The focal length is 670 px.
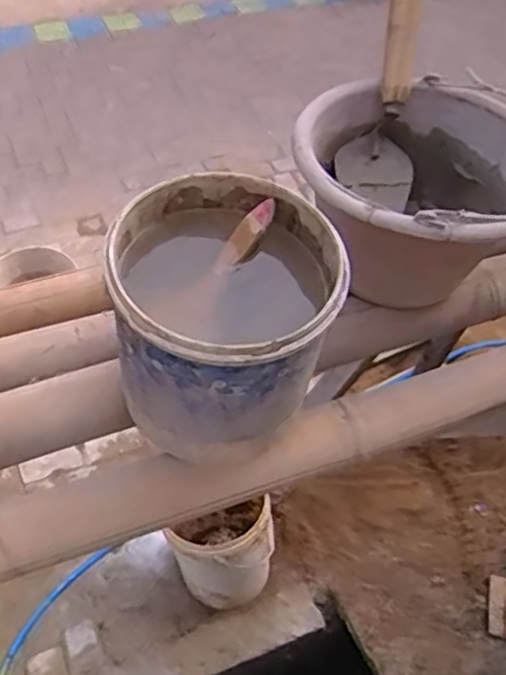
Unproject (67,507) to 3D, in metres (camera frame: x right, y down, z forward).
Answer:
(-0.162, 0.148, 0.586)

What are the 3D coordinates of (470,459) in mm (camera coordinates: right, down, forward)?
(636, 356, 2018)

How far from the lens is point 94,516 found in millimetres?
588

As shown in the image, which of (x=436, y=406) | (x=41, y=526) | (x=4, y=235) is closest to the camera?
(x=41, y=526)

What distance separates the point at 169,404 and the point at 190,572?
141.2 centimetres

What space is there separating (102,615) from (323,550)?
64.4 centimetres

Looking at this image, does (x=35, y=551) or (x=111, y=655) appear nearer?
(x=35, y=551)

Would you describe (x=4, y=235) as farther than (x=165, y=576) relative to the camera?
Yes

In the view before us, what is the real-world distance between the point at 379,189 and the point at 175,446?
345 millimetres

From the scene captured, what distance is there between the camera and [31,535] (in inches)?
22.15

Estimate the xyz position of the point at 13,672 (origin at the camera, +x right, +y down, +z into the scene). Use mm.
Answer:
(-623, 869, 1752)

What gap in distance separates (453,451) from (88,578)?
1.120 metres

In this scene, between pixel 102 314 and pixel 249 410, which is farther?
pixel 102 314

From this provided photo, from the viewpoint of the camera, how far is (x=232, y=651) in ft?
6.007

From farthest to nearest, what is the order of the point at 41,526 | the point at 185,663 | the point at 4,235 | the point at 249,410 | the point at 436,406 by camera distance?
the point at 4,235
the point at 185,663
the point at 436,406
the point at 41,526
the point at 249,410

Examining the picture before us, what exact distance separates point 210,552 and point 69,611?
0.492m

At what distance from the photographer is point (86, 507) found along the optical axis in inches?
23.25

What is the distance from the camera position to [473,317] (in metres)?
0.744

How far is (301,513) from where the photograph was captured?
6.735ft

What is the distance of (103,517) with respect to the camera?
58.8cm

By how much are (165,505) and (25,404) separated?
0.542 feet

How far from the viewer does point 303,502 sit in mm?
2080

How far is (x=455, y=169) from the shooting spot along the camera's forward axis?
0.728 meters
